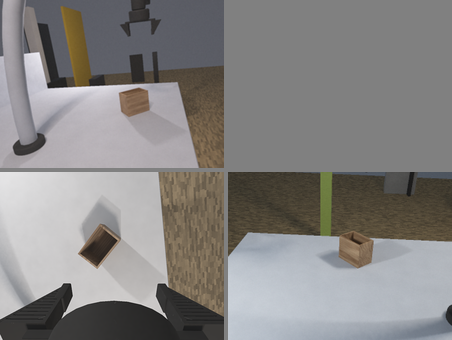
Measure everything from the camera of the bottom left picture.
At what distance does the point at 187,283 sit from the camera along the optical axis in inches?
42.23

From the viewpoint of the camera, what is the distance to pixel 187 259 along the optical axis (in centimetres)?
103.2

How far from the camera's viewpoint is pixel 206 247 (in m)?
1.000

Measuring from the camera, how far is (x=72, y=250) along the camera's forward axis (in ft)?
1.359

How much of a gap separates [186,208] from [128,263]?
2.745 ft

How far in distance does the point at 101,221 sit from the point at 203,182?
3.145 feet

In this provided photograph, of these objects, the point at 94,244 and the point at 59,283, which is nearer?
the point at 94,244

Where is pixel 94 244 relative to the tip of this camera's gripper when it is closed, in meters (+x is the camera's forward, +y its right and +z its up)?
(0.285, -0.059, 0.067)

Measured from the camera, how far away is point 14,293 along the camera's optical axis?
1.533ft

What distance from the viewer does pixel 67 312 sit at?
0.466 metres

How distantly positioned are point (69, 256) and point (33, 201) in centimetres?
19.9

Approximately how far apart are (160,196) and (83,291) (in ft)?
1.248

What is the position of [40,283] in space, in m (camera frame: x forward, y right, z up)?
(0.449, -0.253, -0.096)

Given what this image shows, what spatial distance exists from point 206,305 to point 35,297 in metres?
1.296

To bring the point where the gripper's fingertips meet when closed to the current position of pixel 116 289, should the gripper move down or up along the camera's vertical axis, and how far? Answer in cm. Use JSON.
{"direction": "down", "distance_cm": 8.2}

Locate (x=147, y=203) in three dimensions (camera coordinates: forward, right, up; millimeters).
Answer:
(366, 103, 149)

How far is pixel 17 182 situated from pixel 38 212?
0.104 m

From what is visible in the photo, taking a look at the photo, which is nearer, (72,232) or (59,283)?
(72,232)

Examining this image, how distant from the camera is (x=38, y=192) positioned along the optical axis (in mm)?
385

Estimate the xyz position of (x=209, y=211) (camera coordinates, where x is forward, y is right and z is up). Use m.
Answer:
(0.945, 0.720, 0.328)

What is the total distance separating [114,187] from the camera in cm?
36.4

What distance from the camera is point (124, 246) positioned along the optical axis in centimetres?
39.7

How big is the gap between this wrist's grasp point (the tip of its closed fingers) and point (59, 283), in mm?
382

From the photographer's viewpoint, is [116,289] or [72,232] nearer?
[72,232]
